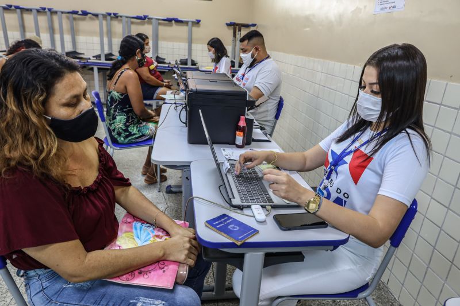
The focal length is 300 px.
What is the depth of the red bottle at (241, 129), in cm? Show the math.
Edges: (242, 115), (239, 148)
Physical span ≈ 18.4 cm
Apparent span = √((242 - 239)² + (148 - 115)²) = 33 px
Depth = focal length × physical span / apparent span = 300 × 18.4 / 33 = 167.3 cm
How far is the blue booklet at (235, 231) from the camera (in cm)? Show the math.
Edges: (204, 222), (258, 231)
Physical span ≈ 17.5 cm
Apparent span = √((258 - 204)² + (231 - 222)²) = 55 px
Depth = focal length × physical span / apparent span = 300 × 17.5 / 55 = 95.5 cm
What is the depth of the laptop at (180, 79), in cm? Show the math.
Edges: (175, 68), (184, 90)
Physical span ≈ 22.2 cm
Apparent span = √((184 - 175)² + (90 - 68)²) = 24 px
Depth = focal length × physical span / apparent span = 300 × 22.2 / 24 = 277.5 cm
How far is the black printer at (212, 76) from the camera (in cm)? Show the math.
Edges: (186, 75), (229, 76)
Physical span ≈ 33.9 cm
Apparent span = √((229 - 186)² + (76 - 75)²) = 43 px
Depth = focal length × physical span / apparent span = 300 × 33.9 / 43 = 236.5 cm
